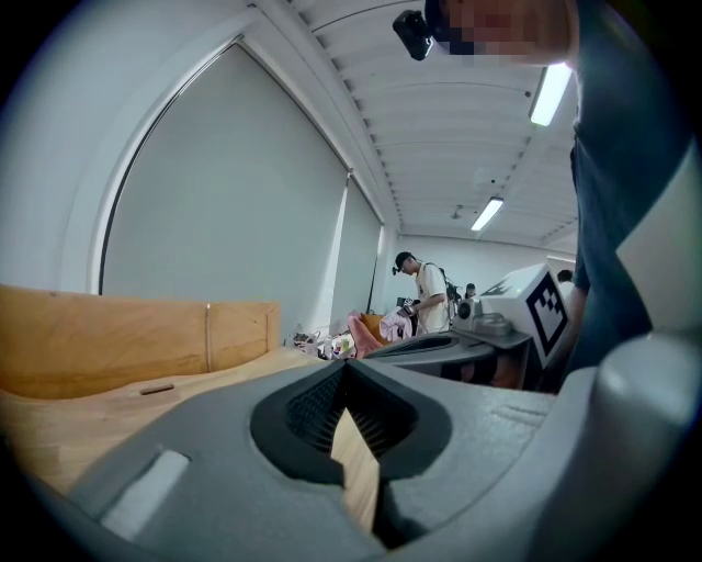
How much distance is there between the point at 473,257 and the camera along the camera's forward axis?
3814 millimetres

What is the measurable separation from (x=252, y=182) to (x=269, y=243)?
0.409 metres

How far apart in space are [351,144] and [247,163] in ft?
4.492

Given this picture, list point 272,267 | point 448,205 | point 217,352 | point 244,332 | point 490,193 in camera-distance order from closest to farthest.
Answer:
point 217,352 < point 244,332 < point 272,267 < point 490,193 < point 448,205

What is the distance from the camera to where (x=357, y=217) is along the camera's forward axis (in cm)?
239.4

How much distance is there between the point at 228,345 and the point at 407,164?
2.824 meters

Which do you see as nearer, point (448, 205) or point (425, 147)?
point (425, 147)

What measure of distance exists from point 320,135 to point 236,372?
201.7cm

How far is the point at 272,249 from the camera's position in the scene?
43.32 inches

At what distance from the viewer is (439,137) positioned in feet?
4.791

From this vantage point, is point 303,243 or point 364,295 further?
point 364,295

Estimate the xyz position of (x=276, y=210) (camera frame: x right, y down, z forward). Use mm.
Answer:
(-519, -491, 1077)

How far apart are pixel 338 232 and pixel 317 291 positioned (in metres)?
0.756

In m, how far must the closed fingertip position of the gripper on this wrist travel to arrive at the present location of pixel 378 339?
1.798

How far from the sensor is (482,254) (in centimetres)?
373.4

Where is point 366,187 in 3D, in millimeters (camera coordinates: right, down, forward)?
(267, -1430, 2378)

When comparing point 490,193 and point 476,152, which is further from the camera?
point 490,193

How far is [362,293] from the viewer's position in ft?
10.005

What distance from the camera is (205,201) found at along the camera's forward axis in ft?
2.037

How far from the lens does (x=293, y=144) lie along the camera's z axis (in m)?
1.077

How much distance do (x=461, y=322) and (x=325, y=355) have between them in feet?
5.725

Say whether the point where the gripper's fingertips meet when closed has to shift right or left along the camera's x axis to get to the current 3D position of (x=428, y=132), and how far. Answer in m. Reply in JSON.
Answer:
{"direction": "right", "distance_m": 0.898}

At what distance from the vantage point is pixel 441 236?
414.3 cm

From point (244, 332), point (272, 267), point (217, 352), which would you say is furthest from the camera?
point (272, 267)

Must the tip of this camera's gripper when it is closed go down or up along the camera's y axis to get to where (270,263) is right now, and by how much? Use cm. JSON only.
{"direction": "up", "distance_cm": 15.8}

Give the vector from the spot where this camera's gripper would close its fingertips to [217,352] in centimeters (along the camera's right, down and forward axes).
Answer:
(-55.5, 25.5, 43.6)

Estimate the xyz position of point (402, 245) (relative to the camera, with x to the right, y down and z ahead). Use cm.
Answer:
(146.6, -94.1, 447.4)
